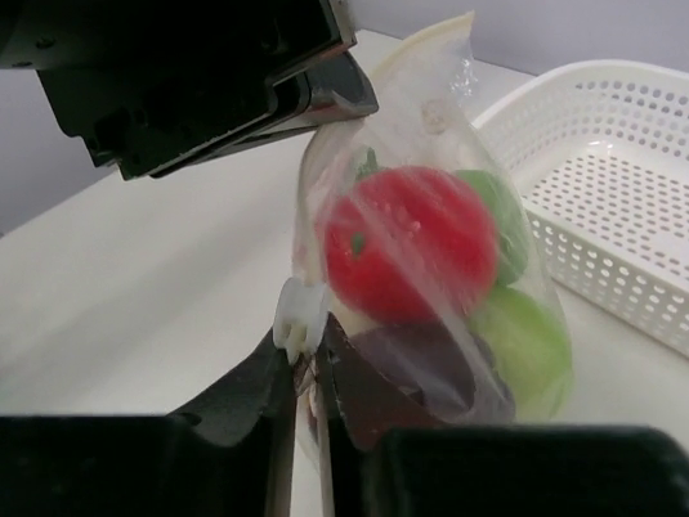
What's the depth to point (542, 9)? Roughly is fine. Don't use digits.
Answer: sixty-two centimetres
What's the length of the vector from point (74, 377) to point (612, 94)? Roughly is fine. Don't use digits.
Answer: fifty-seven centimetres
What is the depth value of point (74, 377)? Roughly is fine. Don't use digits.
Answer: forty-two centimetres
At what distance from the camera does point (540, 175) appear? Roughly is fine. Don't use digits.
Answer: fifty-two centimetres
How far does the camera sit from point (544, 32)? Roughly is fine. Don't use digits.
Answer: sixty-three centimetres
camera to point (612, 94) distance pls
Roughly is fine. Don't use digits.
Answer: fifty centimetres
